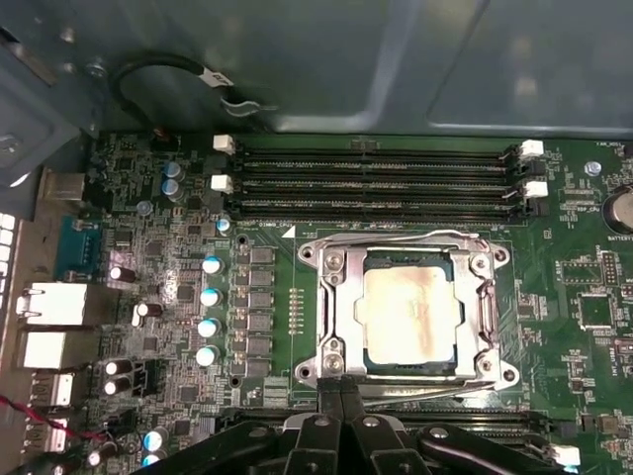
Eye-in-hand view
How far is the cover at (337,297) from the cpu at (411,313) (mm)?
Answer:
34 millimeters.
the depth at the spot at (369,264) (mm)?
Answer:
186 millimeters.
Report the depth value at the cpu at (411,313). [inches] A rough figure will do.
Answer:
7 inches.
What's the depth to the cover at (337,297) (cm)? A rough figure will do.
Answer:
18 centimeters.
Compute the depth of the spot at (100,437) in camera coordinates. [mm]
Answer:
156 millimeters.
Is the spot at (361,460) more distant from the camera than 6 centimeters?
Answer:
Yes.
